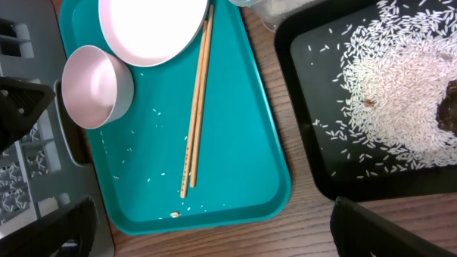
the white bowl @ (97,84) lateral position vs fingertips ... Left 18.8 cm.
the dish rack @ (35,173) side-to-side offset from the jaws ... Left 25.9 cm.
finger-to-shallow black tray @ (434,181) gap ... 24.0 cm.
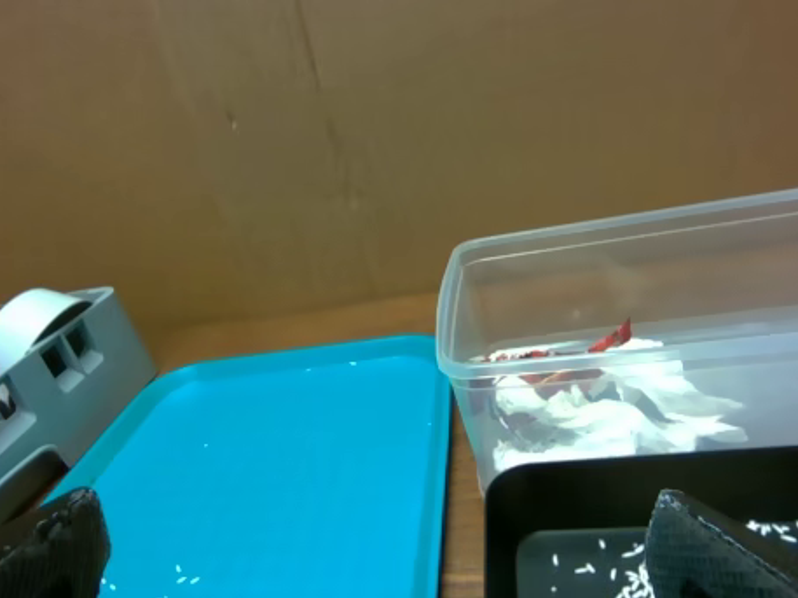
the black tray @ (566,506) lateral position vs fingertips ... Right 10.2 cm.
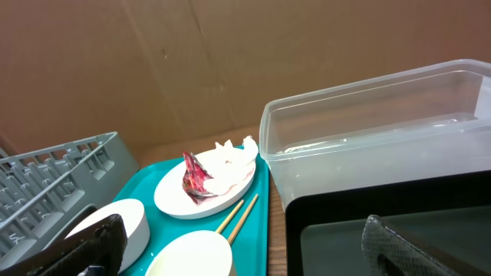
the plate @ (174,203) lateral position vs fingertips ... Left 11.8 cm.
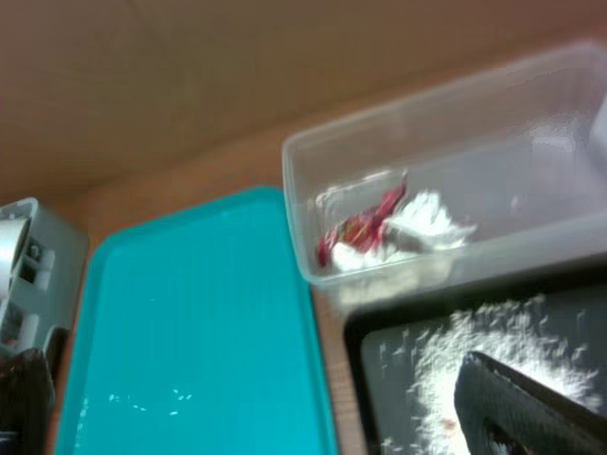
the black tray @ (590,286) lateral position vs fingertips ... Right 29.6 cm.
